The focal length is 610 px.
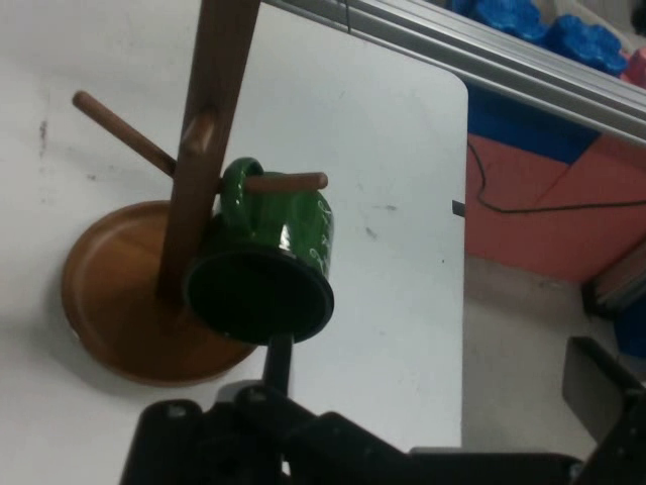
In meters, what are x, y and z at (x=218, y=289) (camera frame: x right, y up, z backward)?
(-0.069, -0.031, -0.400)

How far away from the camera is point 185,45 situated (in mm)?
620

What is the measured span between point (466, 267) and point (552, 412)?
352 millimetres

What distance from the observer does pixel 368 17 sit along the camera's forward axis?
2.890 ft

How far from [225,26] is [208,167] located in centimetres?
8.4

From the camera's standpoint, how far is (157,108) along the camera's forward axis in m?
0.56

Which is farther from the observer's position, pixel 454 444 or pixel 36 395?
pixel 454 444

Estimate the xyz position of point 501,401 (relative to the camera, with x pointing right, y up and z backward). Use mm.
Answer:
(354, -319, -1227)

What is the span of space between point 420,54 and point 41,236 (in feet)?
2.14

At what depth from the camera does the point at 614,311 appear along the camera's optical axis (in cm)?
139.6

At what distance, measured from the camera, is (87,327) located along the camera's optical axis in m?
0.42

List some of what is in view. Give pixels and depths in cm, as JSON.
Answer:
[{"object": "green mug", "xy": [284, 244], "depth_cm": 35.1}]

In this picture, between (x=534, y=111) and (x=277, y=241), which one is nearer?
(x=277, y=241)

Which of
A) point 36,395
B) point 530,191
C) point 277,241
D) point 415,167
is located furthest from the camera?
point 530,191

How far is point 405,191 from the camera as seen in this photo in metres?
0.61

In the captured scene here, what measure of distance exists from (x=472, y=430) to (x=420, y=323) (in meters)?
0.74

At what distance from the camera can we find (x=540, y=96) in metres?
0.96

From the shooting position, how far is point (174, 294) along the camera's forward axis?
44.1 centimetres
